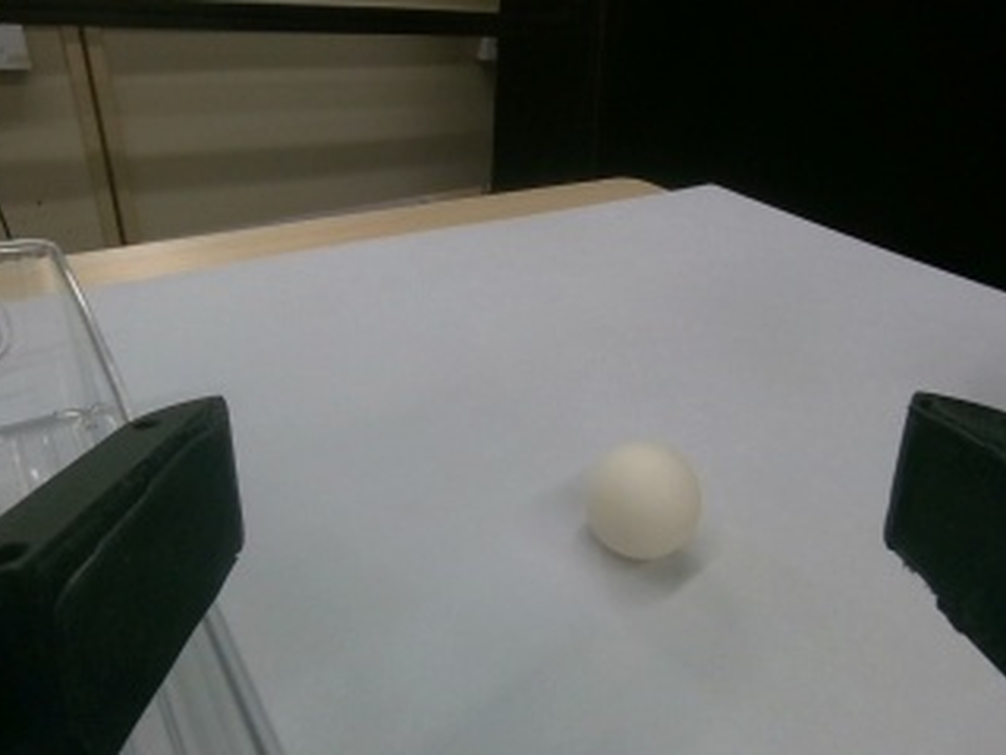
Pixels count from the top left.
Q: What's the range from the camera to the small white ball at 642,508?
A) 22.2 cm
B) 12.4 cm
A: A
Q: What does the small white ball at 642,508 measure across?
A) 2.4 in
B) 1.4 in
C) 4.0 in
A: B
